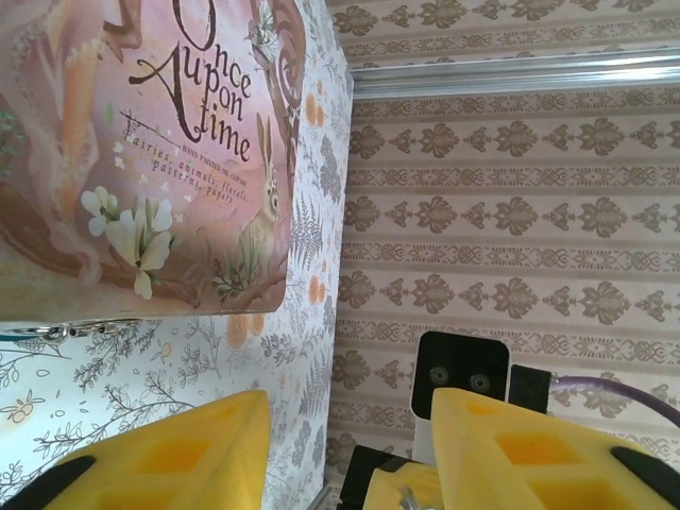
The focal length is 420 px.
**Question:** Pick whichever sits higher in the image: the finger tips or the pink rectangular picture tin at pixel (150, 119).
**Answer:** the pink rectangular picture tin at pixel (150, 119)

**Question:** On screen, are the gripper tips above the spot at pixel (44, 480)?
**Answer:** yes

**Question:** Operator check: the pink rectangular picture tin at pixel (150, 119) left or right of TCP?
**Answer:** left

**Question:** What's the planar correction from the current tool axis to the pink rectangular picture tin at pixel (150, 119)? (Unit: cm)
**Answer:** left by 6.2 cm, up by 5.4 cm

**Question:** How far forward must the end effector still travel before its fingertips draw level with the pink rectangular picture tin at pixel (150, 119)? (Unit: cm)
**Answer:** 6.3 cm

